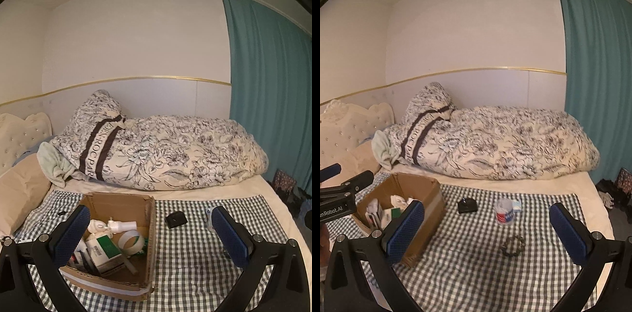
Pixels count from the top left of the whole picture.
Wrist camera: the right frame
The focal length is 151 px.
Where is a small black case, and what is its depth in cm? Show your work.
Location: (467, 205)
Edges: (457, 206), (477, 204)
Size in the image = sqrt((477 - 457)**2 + (206 - 204)**2) = 20 px
Actual size ~ 7.4 cm
Distance = focal length * actual size / size in the image = 151 * 7.4 / 20 = 55.9 cm
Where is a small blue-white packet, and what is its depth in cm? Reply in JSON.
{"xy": [517, 205], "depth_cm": 53.1}
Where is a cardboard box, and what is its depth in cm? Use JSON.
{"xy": [431, 197], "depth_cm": 43.1}
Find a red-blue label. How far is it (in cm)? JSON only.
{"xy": [505, 216], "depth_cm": 44.8}
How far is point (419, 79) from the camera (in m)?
1.353
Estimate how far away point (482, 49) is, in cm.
109.1
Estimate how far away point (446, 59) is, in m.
1.201
